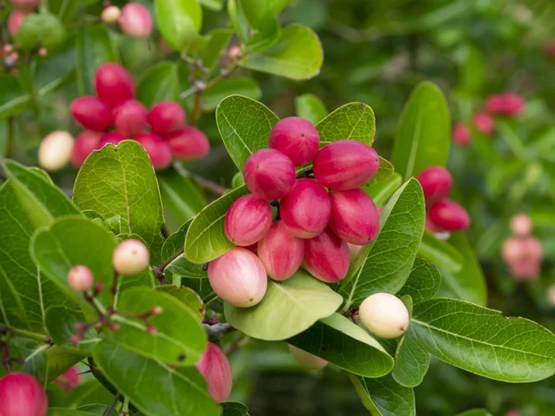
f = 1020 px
The glossy green leaf @ (286, 308): less than 20 cm from camera? Answer yes or no.
no
What is the distance between the camera and the spot at pixel (74, 288)? [cm] A rough figure will do.
27 cm
Of the fruit cluster @ (441, 202) and the spot at pixel (524, 336), which lies nearer to the camera?
the spot at pixel (524, 336)
Is the camera more than 20 cm away from the bunch of berries @ (297, 214)? Answer yes or no.
yes
